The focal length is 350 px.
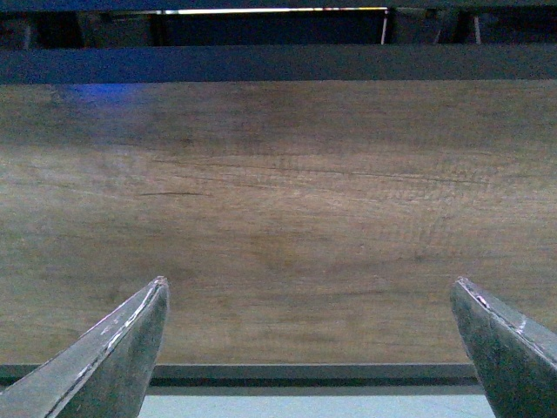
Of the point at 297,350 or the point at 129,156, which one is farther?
the point at 297,350

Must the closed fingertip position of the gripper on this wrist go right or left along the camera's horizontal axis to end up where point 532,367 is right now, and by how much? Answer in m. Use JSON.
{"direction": "right", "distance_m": 0.046}

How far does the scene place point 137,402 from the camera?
0.084 m

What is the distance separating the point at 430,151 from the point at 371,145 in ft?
0.200

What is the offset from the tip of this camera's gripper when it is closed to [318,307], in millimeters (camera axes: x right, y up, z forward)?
(46, -103, 359)

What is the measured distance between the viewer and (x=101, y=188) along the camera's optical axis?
0.374 metres

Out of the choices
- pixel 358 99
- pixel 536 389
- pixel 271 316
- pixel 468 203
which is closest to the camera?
pixel 536 389

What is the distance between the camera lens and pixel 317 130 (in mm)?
339

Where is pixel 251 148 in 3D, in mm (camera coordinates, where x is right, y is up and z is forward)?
(-27, 65, 349)

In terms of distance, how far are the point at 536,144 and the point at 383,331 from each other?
296mm

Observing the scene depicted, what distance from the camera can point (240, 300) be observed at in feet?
1.494

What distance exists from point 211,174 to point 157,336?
28.3 centimetres

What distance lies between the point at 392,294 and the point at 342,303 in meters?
0.066

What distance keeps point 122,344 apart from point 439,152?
1.142ft

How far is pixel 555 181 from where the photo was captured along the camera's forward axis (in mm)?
361

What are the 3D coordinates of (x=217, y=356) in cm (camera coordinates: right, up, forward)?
(-9.1, -21.4, 51.5)

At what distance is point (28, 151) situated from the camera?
13.99 inches

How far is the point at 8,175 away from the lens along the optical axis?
368mm

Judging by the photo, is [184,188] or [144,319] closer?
[144,319]

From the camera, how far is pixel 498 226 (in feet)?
1.281

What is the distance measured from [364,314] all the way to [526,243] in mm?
212

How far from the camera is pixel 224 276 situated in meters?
0.433

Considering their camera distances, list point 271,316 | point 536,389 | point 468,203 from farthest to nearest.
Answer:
1. point 271,316
2. point 468,203
3. point 536,389

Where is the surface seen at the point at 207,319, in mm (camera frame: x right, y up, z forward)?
(-97, -144, 472)

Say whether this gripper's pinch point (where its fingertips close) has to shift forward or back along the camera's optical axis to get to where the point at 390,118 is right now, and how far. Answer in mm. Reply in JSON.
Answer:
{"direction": "forward", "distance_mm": 232}

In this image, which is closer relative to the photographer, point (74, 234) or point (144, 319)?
point (144, 319)

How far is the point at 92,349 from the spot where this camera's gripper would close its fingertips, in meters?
0.055
